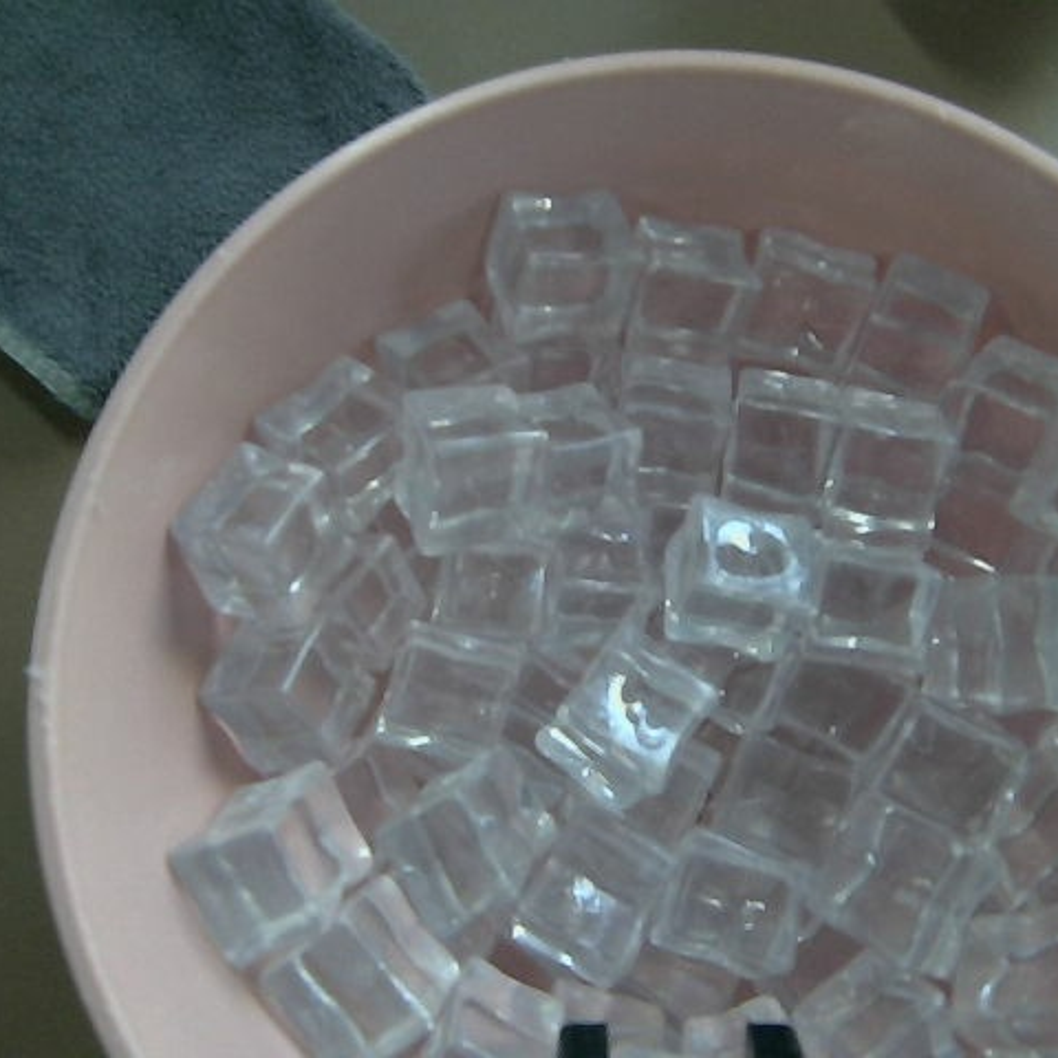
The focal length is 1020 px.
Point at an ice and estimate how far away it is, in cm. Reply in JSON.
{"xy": [265, 871], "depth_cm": 16.2}
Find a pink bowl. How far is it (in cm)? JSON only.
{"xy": [750, 142], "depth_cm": 19.2}
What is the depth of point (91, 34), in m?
0.268
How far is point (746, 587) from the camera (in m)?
0.189
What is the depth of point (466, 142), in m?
0.178
